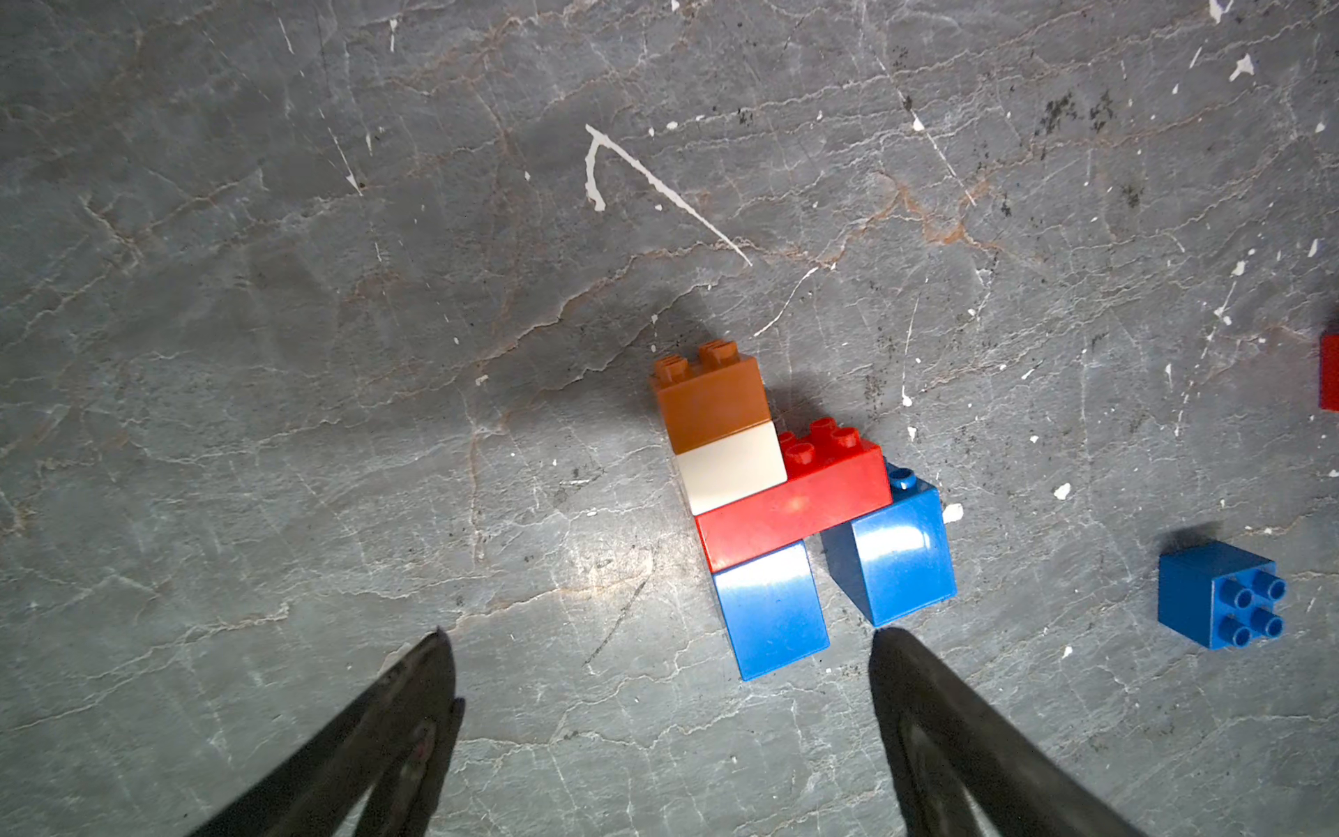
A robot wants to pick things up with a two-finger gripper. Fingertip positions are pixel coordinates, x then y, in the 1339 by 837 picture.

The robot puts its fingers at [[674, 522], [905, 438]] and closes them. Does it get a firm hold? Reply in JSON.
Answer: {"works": true}

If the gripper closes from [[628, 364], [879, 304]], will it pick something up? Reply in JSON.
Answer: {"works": false, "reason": "off_balance"}

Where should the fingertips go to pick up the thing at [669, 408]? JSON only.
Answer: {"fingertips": [[665, 517], [897, 428]]}

